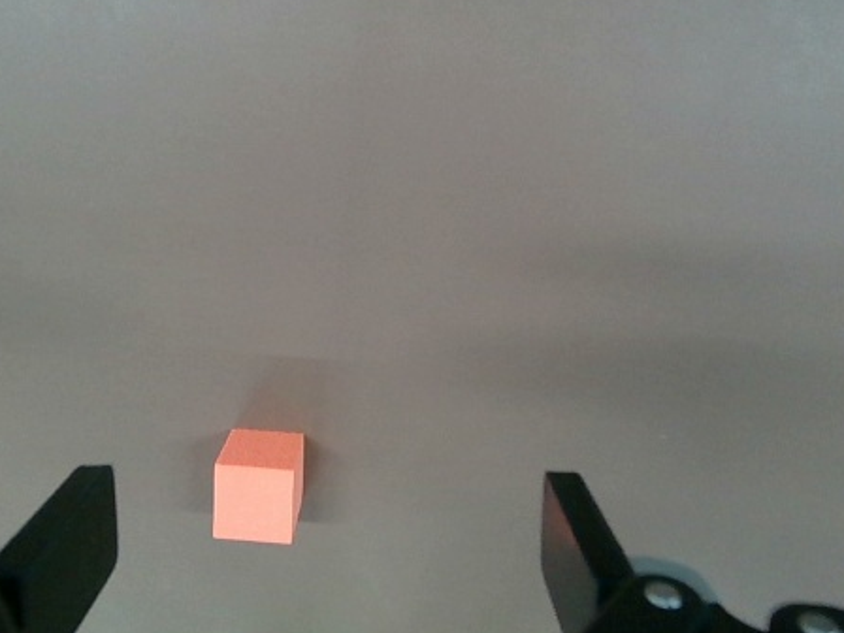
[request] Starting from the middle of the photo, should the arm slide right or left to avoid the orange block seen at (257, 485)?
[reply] right
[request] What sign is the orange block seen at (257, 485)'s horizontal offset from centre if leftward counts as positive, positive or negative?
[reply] positive
